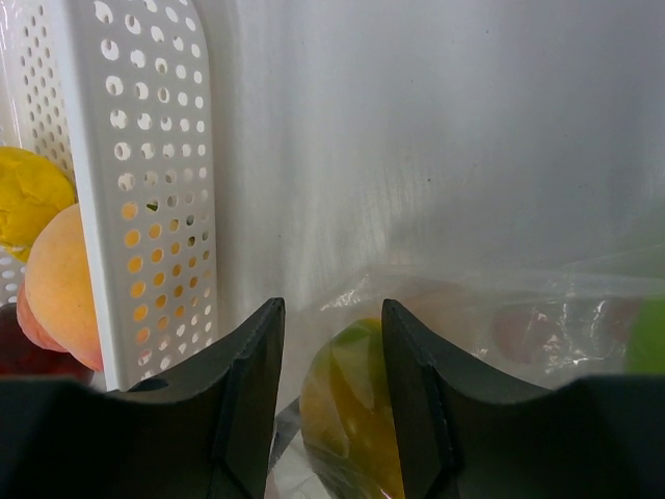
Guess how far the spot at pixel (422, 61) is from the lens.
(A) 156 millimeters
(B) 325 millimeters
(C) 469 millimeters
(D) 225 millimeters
(A) 156 millimeters
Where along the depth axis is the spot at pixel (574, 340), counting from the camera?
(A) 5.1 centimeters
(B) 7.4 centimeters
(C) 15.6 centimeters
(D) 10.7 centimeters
(C) 15.6 centimeters
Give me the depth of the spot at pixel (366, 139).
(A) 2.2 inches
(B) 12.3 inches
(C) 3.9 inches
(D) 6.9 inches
(D) 6.9 inches
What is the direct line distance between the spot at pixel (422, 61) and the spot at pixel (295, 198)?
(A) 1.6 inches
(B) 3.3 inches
(B) 3.3 inches
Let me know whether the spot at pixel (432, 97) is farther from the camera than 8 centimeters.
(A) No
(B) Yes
(B) Yes
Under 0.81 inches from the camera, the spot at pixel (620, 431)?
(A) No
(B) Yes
(A) No
